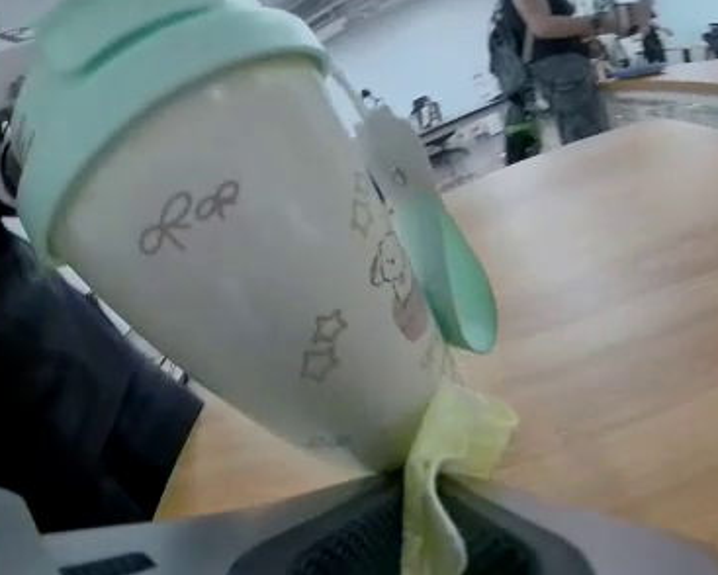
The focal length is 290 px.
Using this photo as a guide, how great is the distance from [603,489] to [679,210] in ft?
0.798

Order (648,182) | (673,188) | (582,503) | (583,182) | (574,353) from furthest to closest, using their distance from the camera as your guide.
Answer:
(583,182) > (648,182) > (673,188) > (574,353) > (582,503)

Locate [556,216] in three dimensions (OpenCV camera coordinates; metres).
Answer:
(0.194, -0.078, 0.253)

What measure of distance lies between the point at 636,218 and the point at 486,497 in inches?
10.27

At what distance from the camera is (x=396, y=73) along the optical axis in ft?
14.447

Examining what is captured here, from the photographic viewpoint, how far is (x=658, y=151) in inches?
9.54

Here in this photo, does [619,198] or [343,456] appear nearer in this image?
[343,456]

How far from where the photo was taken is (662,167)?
215 millimetres

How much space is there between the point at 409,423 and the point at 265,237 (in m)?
0.077

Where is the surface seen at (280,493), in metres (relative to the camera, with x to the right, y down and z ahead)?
(-0.060, 0.139, 0.176)

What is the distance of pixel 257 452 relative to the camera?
224mm

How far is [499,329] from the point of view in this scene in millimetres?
183

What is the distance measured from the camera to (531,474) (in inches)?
3.93

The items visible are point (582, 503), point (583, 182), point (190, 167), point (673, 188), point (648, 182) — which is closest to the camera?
point (190, 167)

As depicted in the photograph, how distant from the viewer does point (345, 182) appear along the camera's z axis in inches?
2.95

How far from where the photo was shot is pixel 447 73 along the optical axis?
13.926 ft

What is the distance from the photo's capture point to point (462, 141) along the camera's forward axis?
4851mm

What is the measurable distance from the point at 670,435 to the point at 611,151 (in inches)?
16.30

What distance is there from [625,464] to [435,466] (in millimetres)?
85

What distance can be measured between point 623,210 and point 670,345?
16.5cm

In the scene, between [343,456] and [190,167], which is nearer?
[190,167]

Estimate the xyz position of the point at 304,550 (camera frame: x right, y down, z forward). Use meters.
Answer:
(-0.015, 0.058, 0.052)

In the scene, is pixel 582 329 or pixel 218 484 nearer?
pixel 582 329
